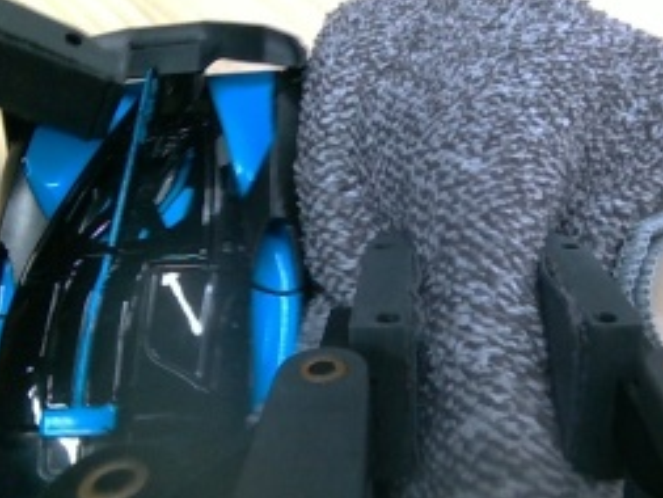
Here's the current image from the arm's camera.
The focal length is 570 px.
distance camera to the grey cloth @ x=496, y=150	7.9 cm.
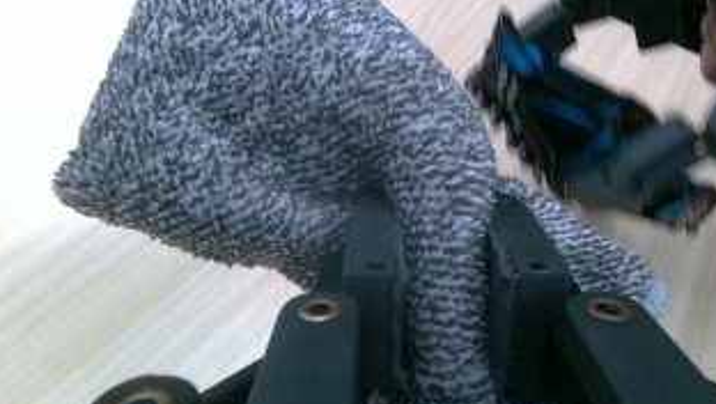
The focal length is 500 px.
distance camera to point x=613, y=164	15.5 cm.
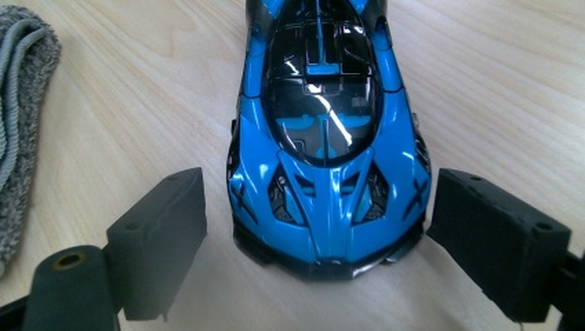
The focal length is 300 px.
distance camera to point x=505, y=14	16.7 cm.
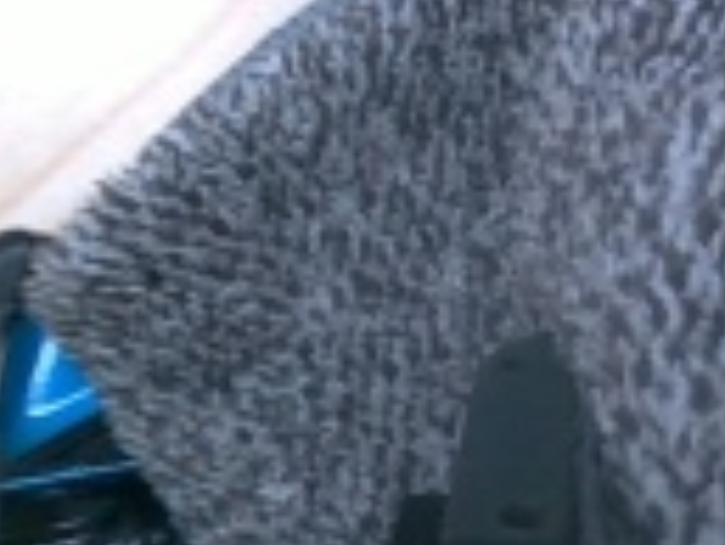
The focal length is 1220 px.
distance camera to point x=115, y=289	13.8 cm.
